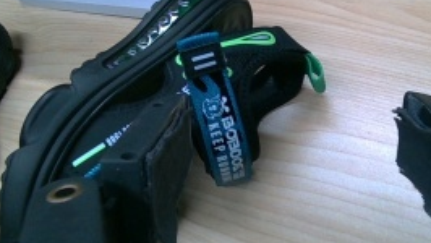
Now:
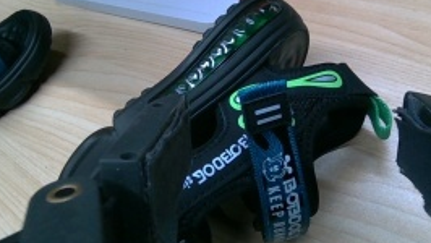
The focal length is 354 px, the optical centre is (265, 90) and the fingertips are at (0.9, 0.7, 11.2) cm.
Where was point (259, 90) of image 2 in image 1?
[194, 41]
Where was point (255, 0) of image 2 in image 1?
out of view
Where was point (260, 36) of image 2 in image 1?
[202, 5]
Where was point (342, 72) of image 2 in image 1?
[276, 32]
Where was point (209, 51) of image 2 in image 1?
[157, 19]
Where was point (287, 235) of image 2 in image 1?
[232, 171]
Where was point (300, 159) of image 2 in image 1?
[236, 102]
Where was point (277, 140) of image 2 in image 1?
[214, 83]
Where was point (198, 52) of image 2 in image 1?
[147, 21]
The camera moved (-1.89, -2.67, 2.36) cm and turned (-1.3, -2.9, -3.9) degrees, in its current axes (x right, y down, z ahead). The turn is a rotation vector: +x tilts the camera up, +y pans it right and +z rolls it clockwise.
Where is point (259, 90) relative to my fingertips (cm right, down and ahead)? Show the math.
Match in image 1: (194, 41)
Lens distortion: small
Corrected for the turn = (194, 41) rotated by (1.3, 2.9, 3.9) degrees = (216, 29)
Parallax in y = 29 - 90 = -61 px
Pixels from centre = 29 - 90 = -61 px
Depth = (focal length × move down - pixels from centre × move ahead) / parallax = (354 × (-2.67) - (-61) × 2.36) / (-61) = (-945.18 - (-143.96)) / (-61) = -801.22 / (-61) = 13.1 cm
Right of the camera = (x - centre x) × depth / focal length = (259 - 265) × 13.1 / 354 = -0.2 cm
Down from the camera = (y - centre y) × depth / focal length = (90 - 90) × 13.1 / 354 = 0.0 cm
From the fingertips = (right, down, depth) - fingertips = (-0.2, 0.0, 13.1) - (0.9, 0.7, 11.2) = (-1.1, -0.7, 1.9) cm
Is that point where the fingertips would close? no
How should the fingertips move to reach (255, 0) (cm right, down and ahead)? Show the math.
Match in image 1: out of view, so can't triangulate
Depth ≈ 18.2 cm
Right of the camera = (x - centre x) × depth / focal length = (255 - 265) × 18.2 / 354 = -0.5 cm
Down from the camera = (y - centre y) × depth / focal length = (0 - 90) × 18.2 / 354 = -4.6 cm
From the fingertips = (right, down, depth) - fingertips = (-0.5, -4.6, 18.2) - (0.9, 0.7, 11.2) = (-1.4, -5.3, 7.0) cm
Is that point where the fingertips would close? no
